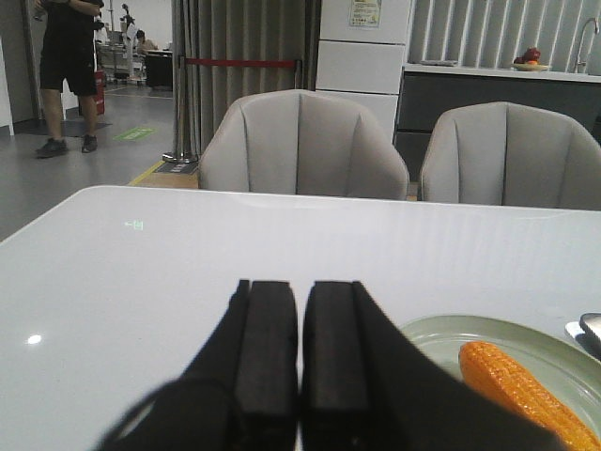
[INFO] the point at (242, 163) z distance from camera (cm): 108.8
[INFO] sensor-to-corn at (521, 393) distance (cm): 32.8
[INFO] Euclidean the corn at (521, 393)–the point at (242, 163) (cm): 84.7
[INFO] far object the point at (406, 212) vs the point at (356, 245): point at (406, 212)
